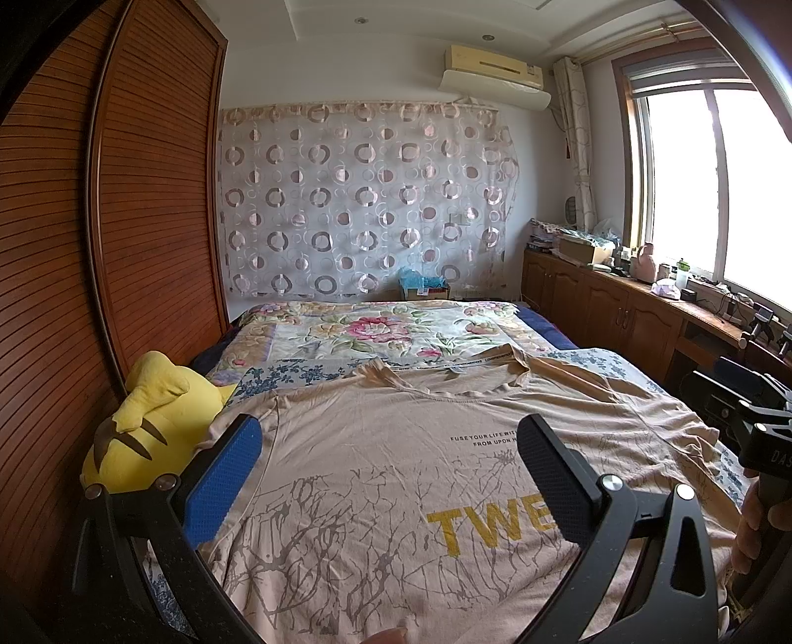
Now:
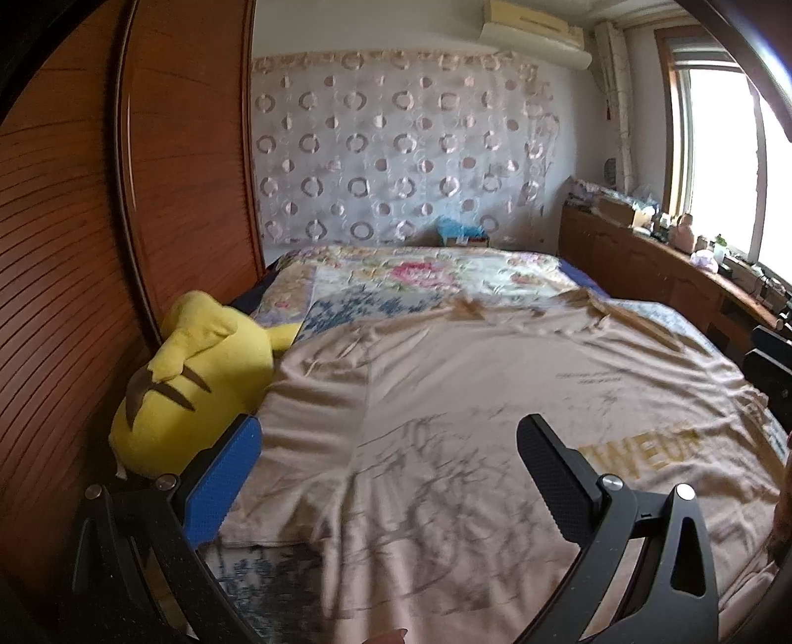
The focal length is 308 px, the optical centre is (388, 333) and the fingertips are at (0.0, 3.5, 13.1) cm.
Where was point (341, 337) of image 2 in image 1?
[260, 404]
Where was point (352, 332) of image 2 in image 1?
[270, 400]
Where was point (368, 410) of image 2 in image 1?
[267, 468]
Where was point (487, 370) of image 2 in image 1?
[381, 435]
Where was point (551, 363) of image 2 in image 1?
[449, 426]
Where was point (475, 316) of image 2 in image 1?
[385, 383]
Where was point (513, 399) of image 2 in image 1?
[399, 462]
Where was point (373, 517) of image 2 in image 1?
[255, 551]
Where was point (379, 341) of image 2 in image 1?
[292, 408]
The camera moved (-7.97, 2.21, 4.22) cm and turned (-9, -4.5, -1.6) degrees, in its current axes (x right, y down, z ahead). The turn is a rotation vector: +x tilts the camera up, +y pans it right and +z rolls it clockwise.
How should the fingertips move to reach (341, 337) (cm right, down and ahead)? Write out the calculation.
Match in image 1: (260, 404)
Lens distortion: too large to triangulate
Estimated depth: about 32.6 cm
Right of the camera = (x - centre x) * depth / focal length = (341 - 388) * 32.6 / 308 = -5.0 cm
Down from the camera = (y - centre y) * depth / focal length = (337 - 333) * 32.6 / 308 = 0.4 cm
Offset = (right, down, depth) - fingertips = (-5.0, 0.4, 32.6) - (0.0, 3.5, 13.1) = (-5.0, -3.1, 19.5) cm
If I closed now, would that point be between the fingertips? no
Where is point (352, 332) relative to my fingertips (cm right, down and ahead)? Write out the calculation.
Match in image 1: (270, 400)
Lens distortion: too large to triangulate
Estimated depth: about 32.9 cm
Right of the camera = (x - centre x) * depth / focal length = (352 - 388) * 32.9 / 308 = -3.8 cm
Down from the camera = (y - centre y) * depth / focal length = (332 - 333) * 32.9 / 308 = -0.1 cm
Offset = (right, down, depth) - fingertips = (-3.8, -0.1, 32.9) - (0.0, 3.5, 13.1) = (-3.8, -3.6, 19.8) cm
If I closed now, would that point be between the fingertips? no
